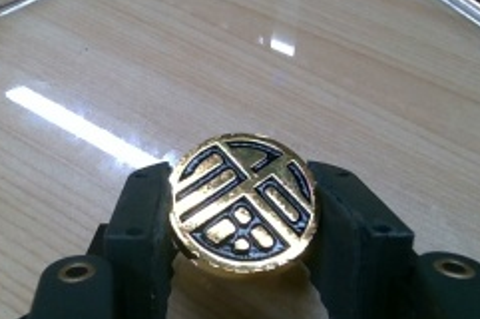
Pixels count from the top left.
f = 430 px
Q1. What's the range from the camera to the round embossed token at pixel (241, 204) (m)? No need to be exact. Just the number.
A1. 0.09

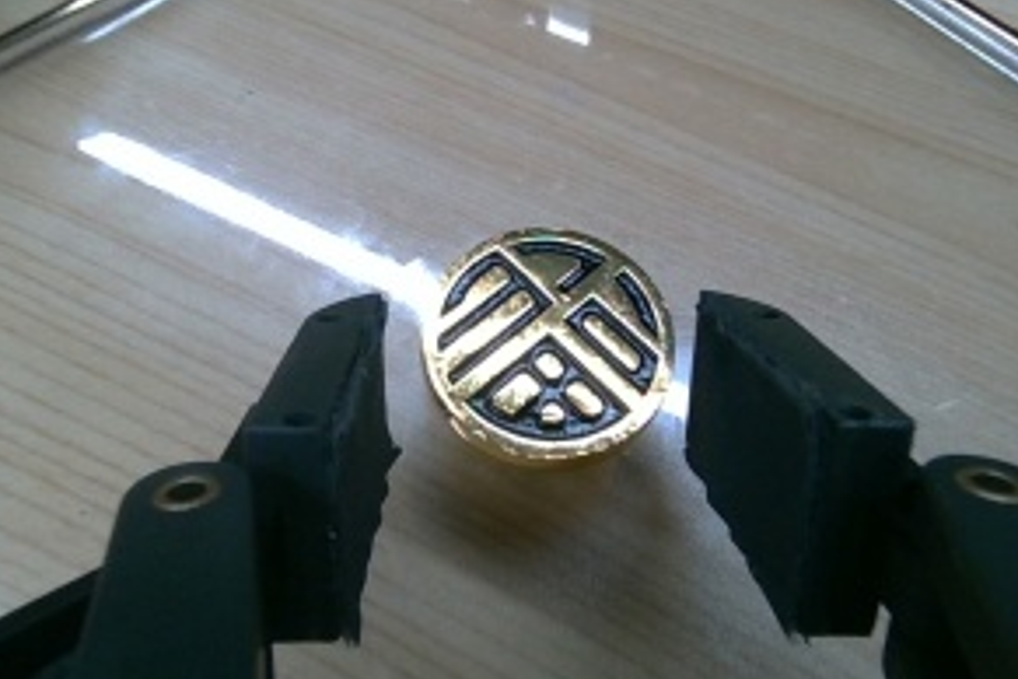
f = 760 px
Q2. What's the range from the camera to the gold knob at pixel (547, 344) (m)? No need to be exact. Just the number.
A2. 0.09

